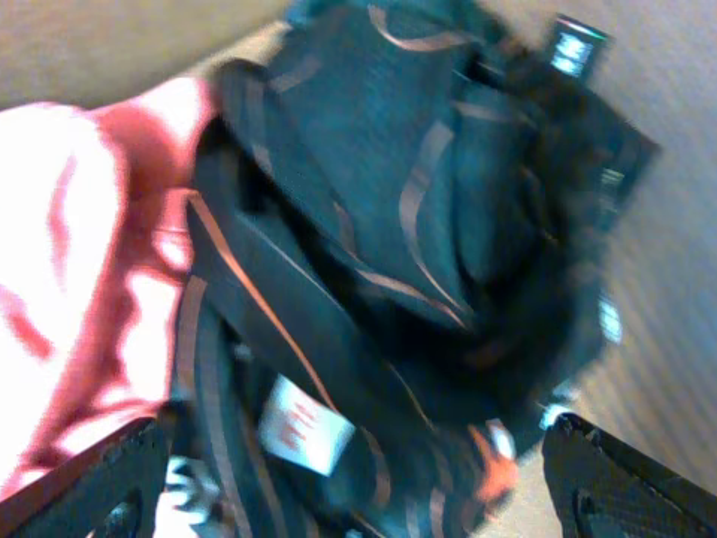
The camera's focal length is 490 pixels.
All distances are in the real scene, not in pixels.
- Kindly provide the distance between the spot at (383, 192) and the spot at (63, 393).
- 4.4 inches
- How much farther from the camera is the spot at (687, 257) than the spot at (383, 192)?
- 3.2 inches
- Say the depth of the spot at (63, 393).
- 5.6 inches
